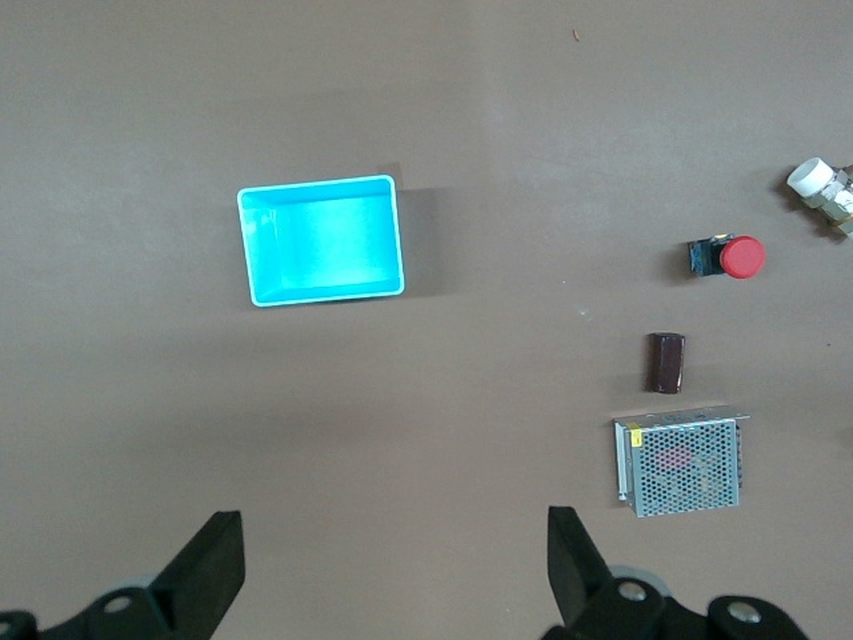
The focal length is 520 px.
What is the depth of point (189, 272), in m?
0.543
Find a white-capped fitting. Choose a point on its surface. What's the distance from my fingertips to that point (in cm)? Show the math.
Where the fingertips would meet: pixel (398, 521), depth: about 16.4 cm
White-capped fitting: pixel (813, 174), depth: about 49.2 cm
Forward = object depth - fingertip depth = 49.2 - 16.4 = 32.8 cm
Right of the fingertips: about 37.9 cm
Down from the fingertips: about -20.8 cm
Total distance = sqrt(forward^2 + right^2 + down^2) = sqrt(32.8^2 + 37.9^2 + (-20.8)^2) = 54.3 cm
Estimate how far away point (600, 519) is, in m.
0.581
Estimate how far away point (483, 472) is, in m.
0.574
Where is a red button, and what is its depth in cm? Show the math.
Location: (741, 259)
Edge pixels: (727, 273), (758, 242)
Size in pixels = sqrt((758 - 727)^2 + (273 - 242)^2) = 44 px
Real size: about 3.9 cm
Distance = focal length * real size / size in pixels = 520 * 3.9 / 44 = 46.1 cm
